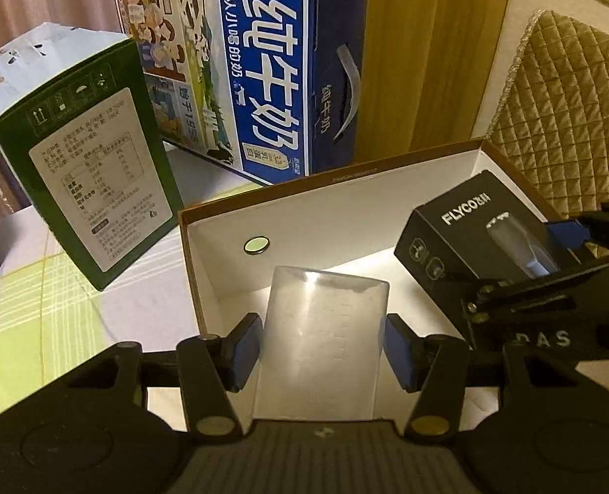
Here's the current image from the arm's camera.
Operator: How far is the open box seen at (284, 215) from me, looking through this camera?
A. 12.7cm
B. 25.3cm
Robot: B
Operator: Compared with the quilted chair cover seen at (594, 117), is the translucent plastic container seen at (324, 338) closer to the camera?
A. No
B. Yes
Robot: B
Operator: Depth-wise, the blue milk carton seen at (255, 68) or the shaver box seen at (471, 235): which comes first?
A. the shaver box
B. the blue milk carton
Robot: A
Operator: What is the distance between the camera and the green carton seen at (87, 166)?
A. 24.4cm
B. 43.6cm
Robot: A
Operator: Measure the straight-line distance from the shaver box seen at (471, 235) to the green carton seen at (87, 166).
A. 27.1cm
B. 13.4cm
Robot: A
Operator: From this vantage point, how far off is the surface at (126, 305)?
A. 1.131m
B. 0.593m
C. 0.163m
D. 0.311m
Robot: D
